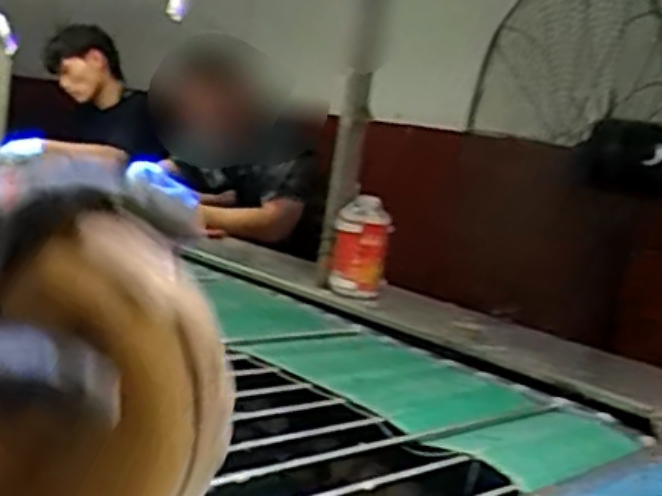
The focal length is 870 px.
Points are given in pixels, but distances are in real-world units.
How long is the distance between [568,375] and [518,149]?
1385 millimetres

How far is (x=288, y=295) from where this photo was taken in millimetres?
1825

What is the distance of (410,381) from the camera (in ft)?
4.318

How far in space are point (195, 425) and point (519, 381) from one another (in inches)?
41.83

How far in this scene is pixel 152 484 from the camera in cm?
33.1

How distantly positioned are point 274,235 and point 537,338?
1.379 metres

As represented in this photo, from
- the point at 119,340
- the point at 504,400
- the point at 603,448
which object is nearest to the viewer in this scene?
the point at 119,340

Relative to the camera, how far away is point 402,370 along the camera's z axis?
1.375m

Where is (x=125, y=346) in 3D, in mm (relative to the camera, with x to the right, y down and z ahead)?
(-71, 34, 304)

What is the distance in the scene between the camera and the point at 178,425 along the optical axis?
1.053 feet

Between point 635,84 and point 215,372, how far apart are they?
62.16 inches

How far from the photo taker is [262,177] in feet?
8.756

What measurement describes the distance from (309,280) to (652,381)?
0.740 metres

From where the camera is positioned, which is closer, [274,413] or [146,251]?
[146,251]

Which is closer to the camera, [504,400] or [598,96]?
[504,400]

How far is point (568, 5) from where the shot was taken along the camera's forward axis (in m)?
1.510

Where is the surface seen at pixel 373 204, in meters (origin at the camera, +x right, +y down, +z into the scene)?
(0.083, -0.085, 1.704)

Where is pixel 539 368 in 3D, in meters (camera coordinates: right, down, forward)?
(0.322, 0.187, 1.336)

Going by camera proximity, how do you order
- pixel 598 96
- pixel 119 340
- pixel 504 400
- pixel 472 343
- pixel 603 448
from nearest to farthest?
pixel 119 340, pixel 603 448, pixel 504 400, pixel 472 343, pixel 598 96

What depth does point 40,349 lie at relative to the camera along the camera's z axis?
0.961ft

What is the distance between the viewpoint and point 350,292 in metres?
1.699

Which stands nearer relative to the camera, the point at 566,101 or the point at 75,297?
the point at 75,297

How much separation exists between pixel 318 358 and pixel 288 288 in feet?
1.545
